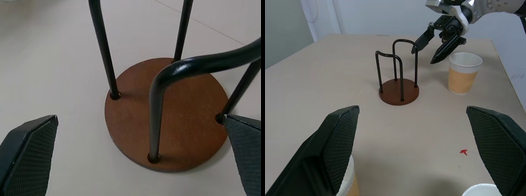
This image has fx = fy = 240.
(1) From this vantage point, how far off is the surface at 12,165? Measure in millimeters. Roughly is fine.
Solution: 62
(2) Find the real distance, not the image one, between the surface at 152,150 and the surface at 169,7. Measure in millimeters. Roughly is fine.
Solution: 178
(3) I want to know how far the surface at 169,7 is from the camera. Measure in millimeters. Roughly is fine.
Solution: 270
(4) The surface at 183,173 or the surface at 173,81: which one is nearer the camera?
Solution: surface at 173,81
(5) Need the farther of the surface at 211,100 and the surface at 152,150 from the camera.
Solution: surface at 211,100
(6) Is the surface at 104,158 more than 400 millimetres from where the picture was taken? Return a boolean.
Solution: False
